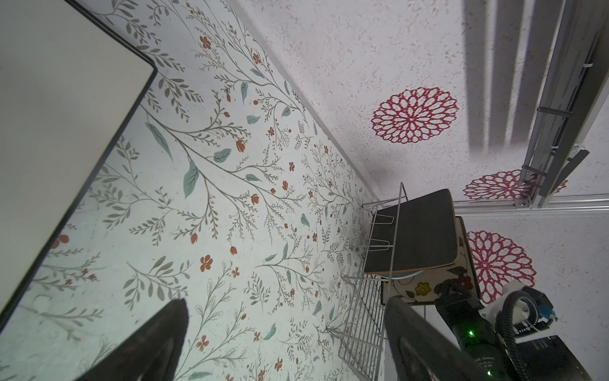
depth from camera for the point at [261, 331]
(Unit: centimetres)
30.0 cm, roughly.
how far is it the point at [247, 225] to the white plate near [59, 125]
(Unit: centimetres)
Close to 20.3 cm.
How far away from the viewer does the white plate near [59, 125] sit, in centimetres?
It's about 15.1 cm away.
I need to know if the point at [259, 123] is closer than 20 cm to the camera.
No.
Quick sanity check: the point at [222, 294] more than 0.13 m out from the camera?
Yes.
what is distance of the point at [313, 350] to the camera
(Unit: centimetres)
Maybe 38.8 cm.
